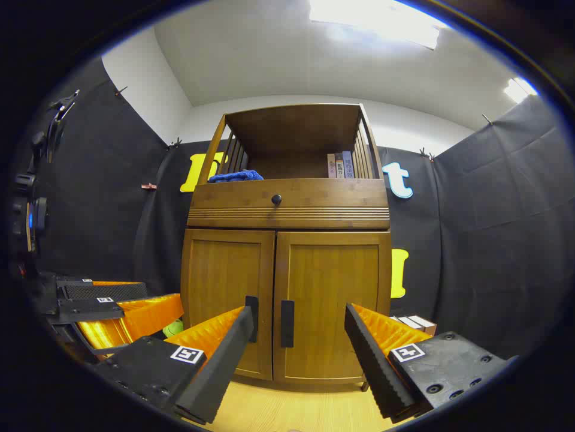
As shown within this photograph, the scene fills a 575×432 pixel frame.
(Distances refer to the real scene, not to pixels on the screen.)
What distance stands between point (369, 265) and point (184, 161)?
125.2 cm

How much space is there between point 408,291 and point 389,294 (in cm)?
70.1

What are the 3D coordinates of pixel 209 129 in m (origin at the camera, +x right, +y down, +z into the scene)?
(-0.822, -1.030, 1.711)

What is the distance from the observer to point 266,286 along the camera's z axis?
438 millimetres

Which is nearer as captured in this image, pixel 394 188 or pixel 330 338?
pixel 330 338

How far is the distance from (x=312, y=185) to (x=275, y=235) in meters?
0.175

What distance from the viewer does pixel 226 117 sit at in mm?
730

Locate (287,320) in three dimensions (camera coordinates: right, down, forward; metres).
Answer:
(-0.002, 0.269, 0.377)

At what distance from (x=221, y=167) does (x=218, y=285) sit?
51.5 centimetres

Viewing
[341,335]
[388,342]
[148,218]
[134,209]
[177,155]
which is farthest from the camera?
[177,155]

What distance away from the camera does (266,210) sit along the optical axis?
1.611ft

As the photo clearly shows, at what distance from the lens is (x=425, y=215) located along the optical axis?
0.949 m

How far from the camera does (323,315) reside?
1.279 ft

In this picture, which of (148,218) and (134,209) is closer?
(134,209)

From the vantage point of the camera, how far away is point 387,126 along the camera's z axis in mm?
1579

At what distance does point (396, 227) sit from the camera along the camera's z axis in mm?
951

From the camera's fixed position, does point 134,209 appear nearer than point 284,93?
Yes

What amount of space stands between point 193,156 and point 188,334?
1.298 metres

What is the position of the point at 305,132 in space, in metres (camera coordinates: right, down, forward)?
(0.078, -0.440, 0.817)

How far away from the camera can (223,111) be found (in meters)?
1.820

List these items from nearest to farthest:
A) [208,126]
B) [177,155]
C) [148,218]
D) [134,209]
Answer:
1. [134,209]
2. [148,218]
3. [177,155]
4. [208,126]

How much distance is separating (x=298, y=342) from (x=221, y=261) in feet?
1.007

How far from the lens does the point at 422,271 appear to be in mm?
861
